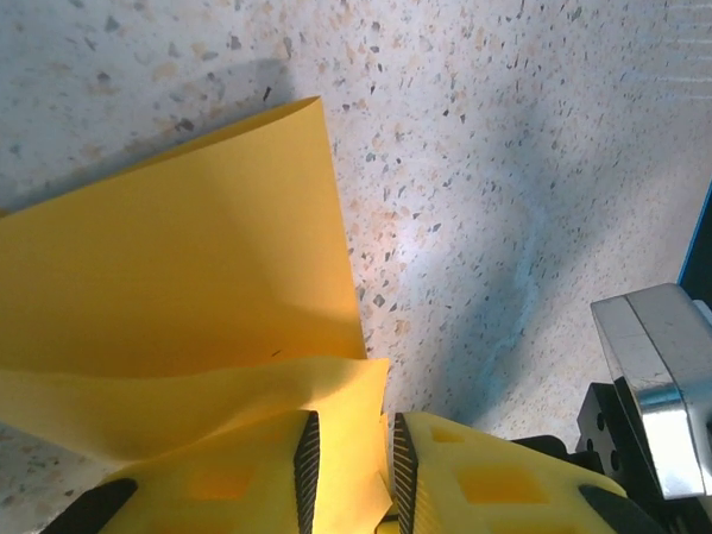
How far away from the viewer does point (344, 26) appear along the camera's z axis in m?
0.09

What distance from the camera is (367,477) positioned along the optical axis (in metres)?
0.15

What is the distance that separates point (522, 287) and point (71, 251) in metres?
0.17

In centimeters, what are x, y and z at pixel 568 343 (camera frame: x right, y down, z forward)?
(12.6, 4.5, 27.4)

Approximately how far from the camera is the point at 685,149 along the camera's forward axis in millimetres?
335

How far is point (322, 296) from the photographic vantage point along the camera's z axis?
4.26 inches

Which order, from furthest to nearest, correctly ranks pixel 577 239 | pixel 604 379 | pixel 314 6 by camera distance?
pixel 604 379, pixel 577 239, pixel 314 6

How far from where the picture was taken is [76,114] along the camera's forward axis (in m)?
0.06

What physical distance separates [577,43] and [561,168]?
47 millimetres

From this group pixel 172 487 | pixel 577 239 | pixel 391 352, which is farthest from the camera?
pixel 577 239

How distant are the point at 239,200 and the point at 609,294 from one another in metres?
0.29

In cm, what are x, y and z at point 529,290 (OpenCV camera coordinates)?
(7.6, 1.0, 20.4)

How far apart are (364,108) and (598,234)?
198 mm

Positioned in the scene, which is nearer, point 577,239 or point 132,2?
point 132,2

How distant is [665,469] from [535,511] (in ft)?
0.27

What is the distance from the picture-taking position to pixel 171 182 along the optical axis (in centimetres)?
7.3

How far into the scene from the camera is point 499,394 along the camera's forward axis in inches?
8.62

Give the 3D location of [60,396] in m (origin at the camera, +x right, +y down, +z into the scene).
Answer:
(-0.044, 0.019, 0.068)

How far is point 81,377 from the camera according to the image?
0.07m

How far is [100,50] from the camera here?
0.06 meters

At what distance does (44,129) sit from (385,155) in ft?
0.23

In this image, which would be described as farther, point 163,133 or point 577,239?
point 577,239

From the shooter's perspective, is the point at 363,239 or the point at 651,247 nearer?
the point at 363,239
